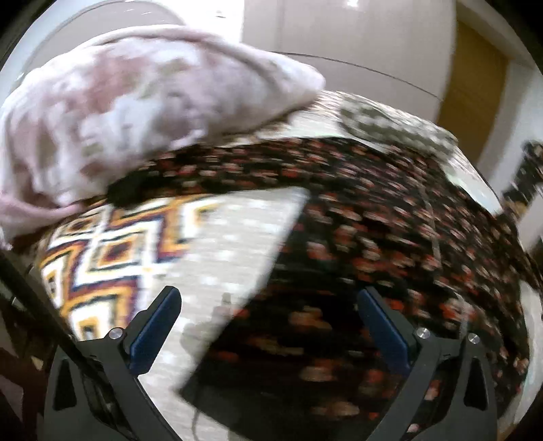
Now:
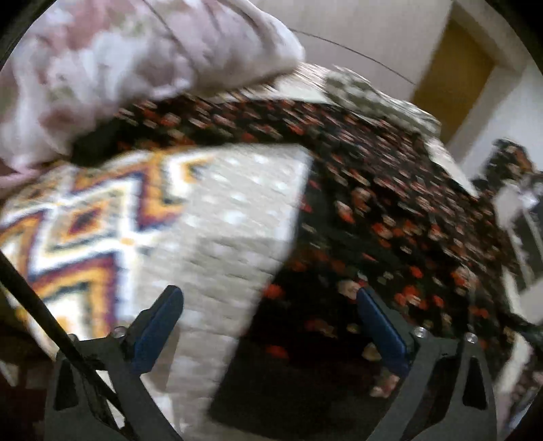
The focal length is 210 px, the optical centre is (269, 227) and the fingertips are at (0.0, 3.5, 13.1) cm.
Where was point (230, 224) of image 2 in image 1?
[222, 260]
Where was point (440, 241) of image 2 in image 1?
[435, 270]
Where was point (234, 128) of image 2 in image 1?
[240, 175]
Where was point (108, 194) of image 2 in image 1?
[136, 232]
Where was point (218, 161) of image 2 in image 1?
[221, 208]
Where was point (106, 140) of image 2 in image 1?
[134, 188]
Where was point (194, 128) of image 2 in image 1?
[204, 177]
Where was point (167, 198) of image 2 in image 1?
[180, 238]
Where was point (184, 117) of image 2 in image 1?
[197, 167]
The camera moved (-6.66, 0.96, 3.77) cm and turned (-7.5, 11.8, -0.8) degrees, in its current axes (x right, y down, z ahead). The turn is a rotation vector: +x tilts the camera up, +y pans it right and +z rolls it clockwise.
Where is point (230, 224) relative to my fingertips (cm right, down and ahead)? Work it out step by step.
Same point in image 1: (222, 260)
Lens distortion: small
Without the rotation = (222, 260) rotated by (7.5, -11.8, 0.8) degrees = (174, 232)
Shift in x = 174 - 230 = -56 px
Pixels from centre = 174 - 269 = -95 px
Depth = (focal length * move right - pixels from centre * move ahead) / shift = (210 * (-6.66) - (-95) * 3.77) / (-56) = (-1398.6 - (-358.15)) / (-56) = -1040.45 / (-56) = 18.6 cm
Right of the camera = (x - centre x) * depth / focal length = (230 - 269) * 18.6 / 210 = -3.5 cm
Down from the camera = (y - centre y) * depth / focal length = (224 - 227) * 18.6 / 210 = -0.3 cm
Offset = (right, down, depth) - fingertips = (-3.5, -0.3, 18.6) - (0.0, 3.5, 13.1) = (-3.5, -3.8, 5.5) cm
Between the fingers? no
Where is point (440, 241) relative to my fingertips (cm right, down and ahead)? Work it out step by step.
Same point in image 1: (435, 270)
Lens distortion: too large to triangulate
Depth by eye ~ 22.7 cm
Right of the camera ~ 24.7 cm
Down from the camera ~ 2.0 cm
Offset = (right, down, depth) - fingertips = (24.7, 2.0, 22.7) - (0.0, 3.5, 13.1) = (24.7, -1.5, 9.6) cm
Between the fingers? no
